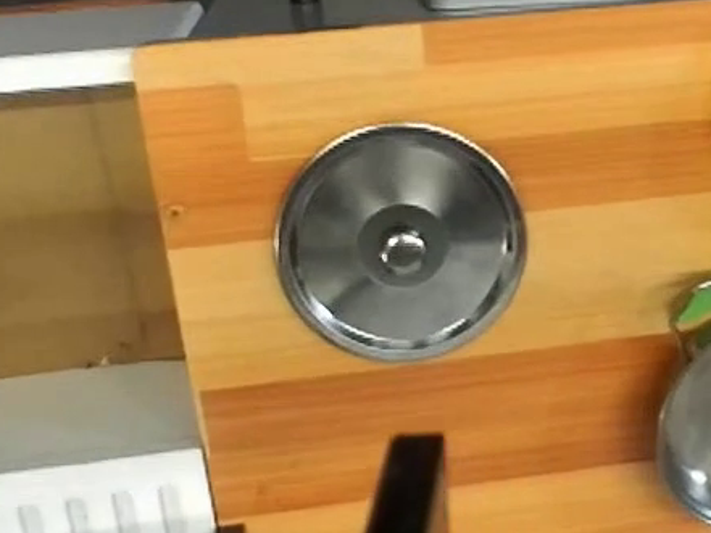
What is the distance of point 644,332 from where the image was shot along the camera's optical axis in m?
0.489

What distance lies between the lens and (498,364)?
1.614 ft

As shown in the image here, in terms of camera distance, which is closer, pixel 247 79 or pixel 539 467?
pixel 247 79

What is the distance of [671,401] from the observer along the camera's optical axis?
0.464 metres

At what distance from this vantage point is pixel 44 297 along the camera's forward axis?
584 mm

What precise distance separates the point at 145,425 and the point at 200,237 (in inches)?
4.03

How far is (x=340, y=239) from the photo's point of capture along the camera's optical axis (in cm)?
45.9

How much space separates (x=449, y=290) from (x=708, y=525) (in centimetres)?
17.3

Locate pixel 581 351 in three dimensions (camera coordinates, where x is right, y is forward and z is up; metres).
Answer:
(0.095, 0.491, -0.036)

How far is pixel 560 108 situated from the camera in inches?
17.96

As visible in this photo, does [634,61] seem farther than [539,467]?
No

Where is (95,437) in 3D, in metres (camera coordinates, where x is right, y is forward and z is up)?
(-0.107, 0.527, -0.073)

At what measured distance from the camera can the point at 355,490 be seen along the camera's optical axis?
1.675ft

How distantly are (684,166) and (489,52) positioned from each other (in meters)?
0.091

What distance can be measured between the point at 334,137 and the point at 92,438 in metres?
0.171

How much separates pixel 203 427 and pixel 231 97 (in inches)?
5.38

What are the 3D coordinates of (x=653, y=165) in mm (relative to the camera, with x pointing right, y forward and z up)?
(119, 463, 41)

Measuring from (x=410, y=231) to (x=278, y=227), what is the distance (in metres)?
0.049

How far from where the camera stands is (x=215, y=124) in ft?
1.507

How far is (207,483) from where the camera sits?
1.680 ft
